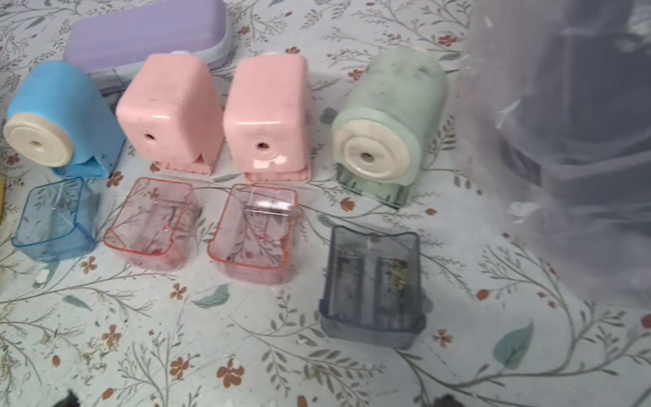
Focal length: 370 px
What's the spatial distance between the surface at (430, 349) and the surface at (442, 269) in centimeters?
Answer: 5.1
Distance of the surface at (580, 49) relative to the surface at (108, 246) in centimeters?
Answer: 30.8
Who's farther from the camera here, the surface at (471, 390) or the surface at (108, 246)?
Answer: surface at (108, 246)
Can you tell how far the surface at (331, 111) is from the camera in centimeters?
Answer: 34.0
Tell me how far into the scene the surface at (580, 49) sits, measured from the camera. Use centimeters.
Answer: 17.3
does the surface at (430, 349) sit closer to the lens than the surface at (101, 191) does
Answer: Yes.
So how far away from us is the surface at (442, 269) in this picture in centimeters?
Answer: 26.2
